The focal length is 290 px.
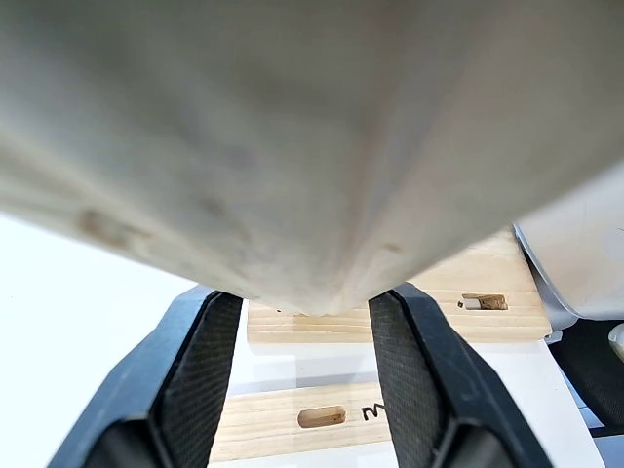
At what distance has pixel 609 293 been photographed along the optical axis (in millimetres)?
222

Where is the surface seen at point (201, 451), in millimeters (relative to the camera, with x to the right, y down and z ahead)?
(-26, 47, 71)

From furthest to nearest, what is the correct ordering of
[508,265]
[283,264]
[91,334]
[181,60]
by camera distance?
[508,265]
[91,334]
[283,264]
[181,60]

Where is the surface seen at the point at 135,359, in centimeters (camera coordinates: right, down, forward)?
(-3.8, 2.2, 6.4)

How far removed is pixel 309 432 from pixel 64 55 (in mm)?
201

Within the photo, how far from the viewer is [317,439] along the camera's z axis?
182 millimetres

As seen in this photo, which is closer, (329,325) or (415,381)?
(415,381)

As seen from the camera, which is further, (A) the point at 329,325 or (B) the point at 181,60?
(A) the point at 329,325

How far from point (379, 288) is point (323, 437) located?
0.154m

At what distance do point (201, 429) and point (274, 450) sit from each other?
128 millimetres

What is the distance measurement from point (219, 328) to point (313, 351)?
0.467 ft

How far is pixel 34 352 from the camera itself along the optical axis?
0.189m

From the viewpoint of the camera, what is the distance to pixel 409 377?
0.070 metres

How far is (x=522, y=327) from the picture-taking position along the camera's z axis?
242 millimetres

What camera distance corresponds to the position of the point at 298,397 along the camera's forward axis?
0.191m

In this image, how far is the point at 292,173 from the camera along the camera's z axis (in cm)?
4.5

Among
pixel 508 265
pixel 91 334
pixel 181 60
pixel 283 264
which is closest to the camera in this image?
pixel 181 60

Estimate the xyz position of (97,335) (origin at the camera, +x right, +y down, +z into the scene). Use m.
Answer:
(-0.144, 0.054, 0.200)

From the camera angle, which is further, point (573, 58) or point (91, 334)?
point (91, 334)

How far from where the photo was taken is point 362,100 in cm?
3.9

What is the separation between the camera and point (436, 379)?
0.199 feet

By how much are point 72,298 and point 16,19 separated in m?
0.231

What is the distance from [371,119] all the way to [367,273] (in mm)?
32
